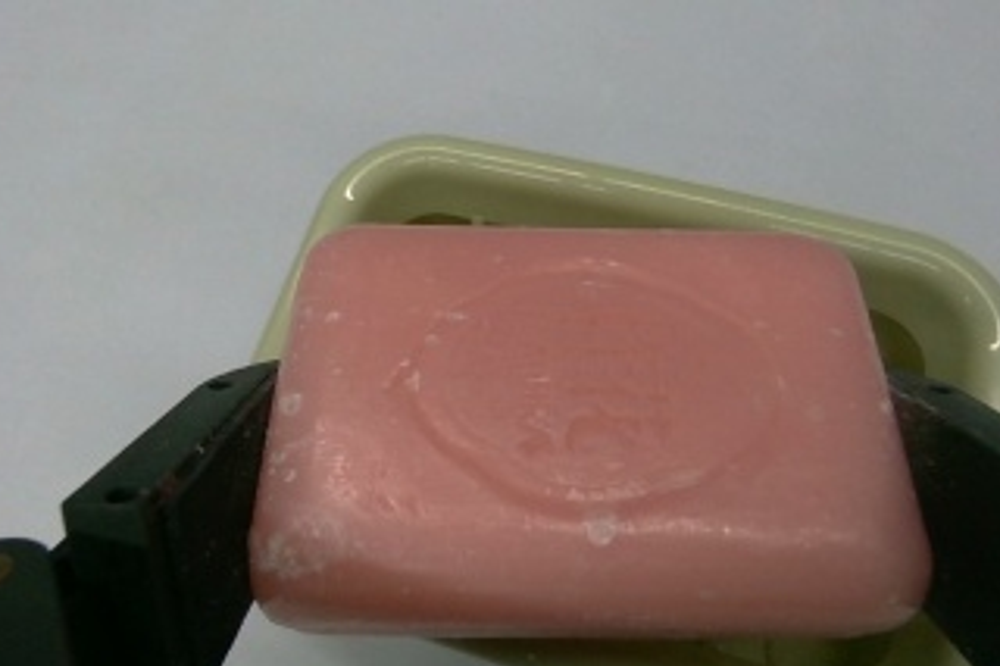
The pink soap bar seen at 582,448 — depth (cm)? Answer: 7.4
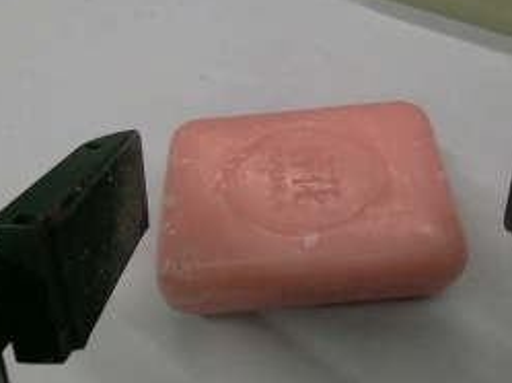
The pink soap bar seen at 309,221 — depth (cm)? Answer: 11.3
